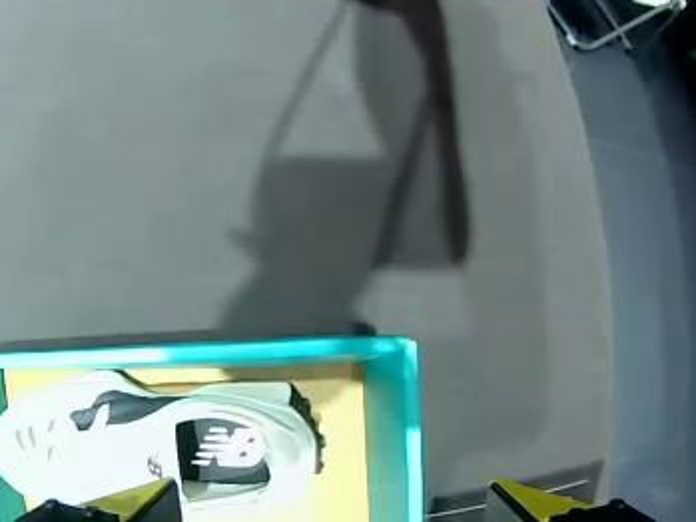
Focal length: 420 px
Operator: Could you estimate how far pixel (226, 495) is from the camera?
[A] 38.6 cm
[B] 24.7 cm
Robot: [B]
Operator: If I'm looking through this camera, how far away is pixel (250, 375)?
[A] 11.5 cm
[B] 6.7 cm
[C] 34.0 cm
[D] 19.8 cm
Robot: [C]
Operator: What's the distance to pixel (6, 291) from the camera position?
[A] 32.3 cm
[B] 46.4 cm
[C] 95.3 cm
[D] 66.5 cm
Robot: [A]
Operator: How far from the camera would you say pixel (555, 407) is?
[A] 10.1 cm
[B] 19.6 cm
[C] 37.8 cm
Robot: [C]
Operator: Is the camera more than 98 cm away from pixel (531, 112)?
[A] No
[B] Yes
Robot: [A]
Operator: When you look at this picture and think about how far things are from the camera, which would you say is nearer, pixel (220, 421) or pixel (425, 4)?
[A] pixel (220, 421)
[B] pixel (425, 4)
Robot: [A]
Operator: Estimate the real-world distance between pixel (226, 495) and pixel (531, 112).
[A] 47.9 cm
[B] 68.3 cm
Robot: [A]
